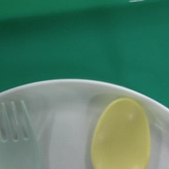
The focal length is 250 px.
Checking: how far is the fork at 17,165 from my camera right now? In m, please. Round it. It's 0.15 metres away.
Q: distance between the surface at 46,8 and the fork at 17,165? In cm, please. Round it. Estimated: 9 centimetres.
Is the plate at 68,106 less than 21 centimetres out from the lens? Yes
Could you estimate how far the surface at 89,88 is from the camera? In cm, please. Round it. Estimated at 14 centimetres.
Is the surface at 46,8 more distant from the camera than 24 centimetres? No
